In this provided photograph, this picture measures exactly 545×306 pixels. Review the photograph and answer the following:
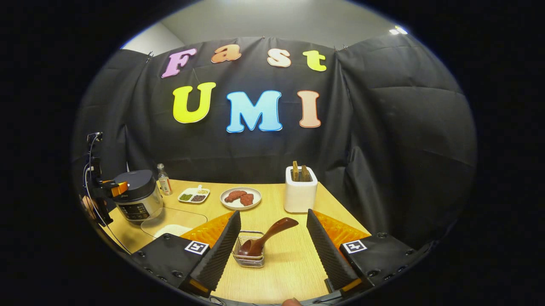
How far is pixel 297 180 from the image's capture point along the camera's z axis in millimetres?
493

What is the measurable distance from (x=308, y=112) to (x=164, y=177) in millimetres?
1032

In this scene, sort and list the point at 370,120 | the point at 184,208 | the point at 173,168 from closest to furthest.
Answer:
the point at 184,208 → the point at 370,120 → the point at 173,168

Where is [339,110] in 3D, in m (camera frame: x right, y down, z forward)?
(0.499, -0.387, 0.904)

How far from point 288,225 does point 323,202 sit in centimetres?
45.1

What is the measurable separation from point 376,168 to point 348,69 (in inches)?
35.61

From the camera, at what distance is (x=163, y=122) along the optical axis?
0.735m

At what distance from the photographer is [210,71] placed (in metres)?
0.751

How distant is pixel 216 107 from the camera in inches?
31.89

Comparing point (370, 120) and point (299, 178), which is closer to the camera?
point (299, 178)

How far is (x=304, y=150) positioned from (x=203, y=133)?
0.710 metres

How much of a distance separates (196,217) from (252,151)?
584 millimetres

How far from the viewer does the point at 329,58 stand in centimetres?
86.3

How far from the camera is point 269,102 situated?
0.861 meters

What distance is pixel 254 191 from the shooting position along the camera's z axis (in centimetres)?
67.6

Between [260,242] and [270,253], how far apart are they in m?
0.150

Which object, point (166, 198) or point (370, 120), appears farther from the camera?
point (370, 120)

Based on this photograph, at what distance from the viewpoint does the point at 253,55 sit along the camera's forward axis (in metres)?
0.778

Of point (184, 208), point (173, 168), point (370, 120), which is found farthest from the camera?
point (173, 168)

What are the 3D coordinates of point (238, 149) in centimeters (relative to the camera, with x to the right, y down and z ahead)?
(-23.8, -4.5, 88.2)

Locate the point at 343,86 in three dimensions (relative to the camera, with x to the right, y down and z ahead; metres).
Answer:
(0.564, -0.638, 0.862)

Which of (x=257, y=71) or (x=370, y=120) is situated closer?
(x=370, y=120)

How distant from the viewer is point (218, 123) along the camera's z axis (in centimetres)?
83.2
